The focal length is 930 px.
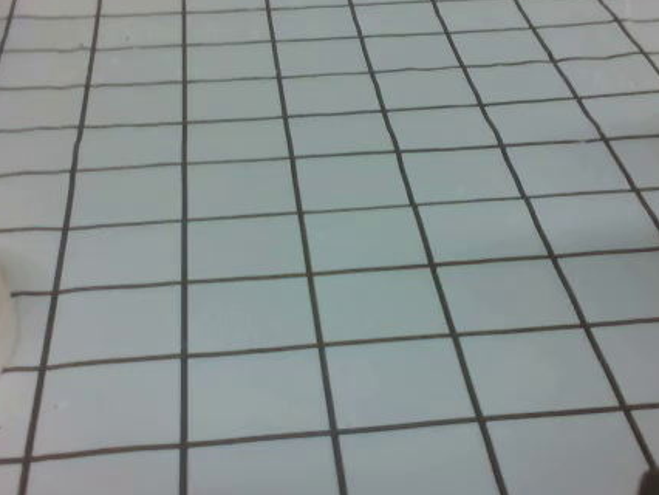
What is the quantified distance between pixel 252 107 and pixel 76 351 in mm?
171

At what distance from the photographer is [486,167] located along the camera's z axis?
416mm

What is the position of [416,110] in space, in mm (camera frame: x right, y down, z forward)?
(42, -66, 452)

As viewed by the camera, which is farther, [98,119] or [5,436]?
[98,119]

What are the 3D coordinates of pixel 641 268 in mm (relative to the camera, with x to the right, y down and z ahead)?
(121, 8, 365)

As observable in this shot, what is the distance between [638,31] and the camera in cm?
52.1

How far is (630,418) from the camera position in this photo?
1.006 feet

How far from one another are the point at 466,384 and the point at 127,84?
241mm

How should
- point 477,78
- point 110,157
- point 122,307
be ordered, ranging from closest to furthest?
point 122,307
point 110,157
point 477,78

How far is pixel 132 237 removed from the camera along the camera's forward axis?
14.56 inches

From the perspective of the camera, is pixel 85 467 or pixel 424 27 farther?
pixel 424 27

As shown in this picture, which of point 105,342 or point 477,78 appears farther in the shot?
point 477,78

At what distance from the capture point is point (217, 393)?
30.8cm

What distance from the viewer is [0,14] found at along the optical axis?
510 mm

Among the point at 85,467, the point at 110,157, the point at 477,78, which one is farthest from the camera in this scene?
the point at 477,78

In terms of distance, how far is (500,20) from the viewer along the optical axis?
1.723ft

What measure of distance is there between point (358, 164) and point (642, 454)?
0.588ft

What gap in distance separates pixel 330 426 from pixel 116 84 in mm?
235

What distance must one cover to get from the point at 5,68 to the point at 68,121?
6.1cm

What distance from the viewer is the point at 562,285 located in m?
0.357

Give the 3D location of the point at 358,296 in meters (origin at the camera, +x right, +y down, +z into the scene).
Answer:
(0.011, 0.018, 0.348)

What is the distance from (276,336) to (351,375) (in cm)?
3.2

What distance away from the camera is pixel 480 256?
0.368 m
